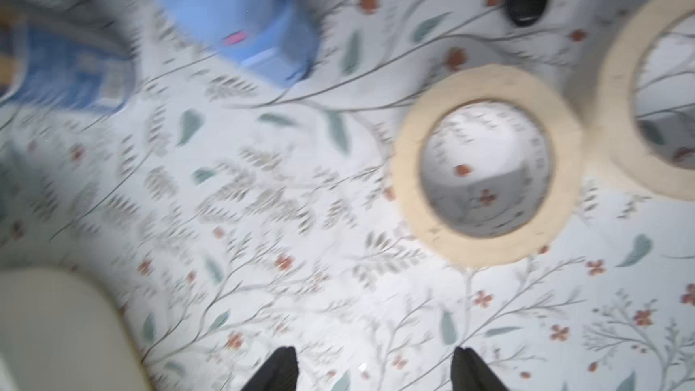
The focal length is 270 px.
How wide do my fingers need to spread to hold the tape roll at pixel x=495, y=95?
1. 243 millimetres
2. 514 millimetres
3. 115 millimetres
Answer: 3
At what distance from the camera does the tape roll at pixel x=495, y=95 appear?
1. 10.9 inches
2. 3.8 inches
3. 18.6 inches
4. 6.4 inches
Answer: 4
